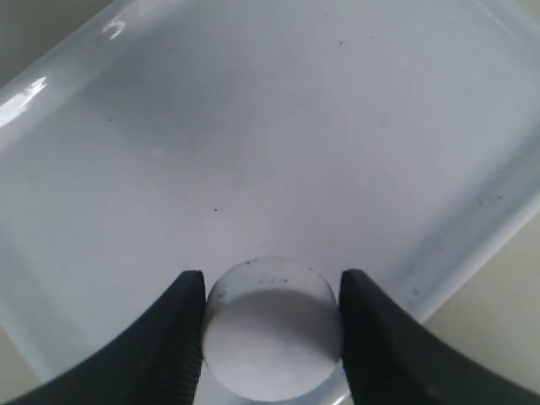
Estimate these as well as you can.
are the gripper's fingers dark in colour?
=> yes, they're black
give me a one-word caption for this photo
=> gripping
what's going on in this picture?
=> a dark two-fingered gripper is holding a round, pale object over a shallow white tray.
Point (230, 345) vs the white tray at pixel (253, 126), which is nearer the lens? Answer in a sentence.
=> Of point (230, 345) and the white tray at pixel (253, 126), the shallower in depth is point (230, 345).
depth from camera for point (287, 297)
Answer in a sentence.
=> Point (287, 297) has a depth from the camera of 10.0cm.
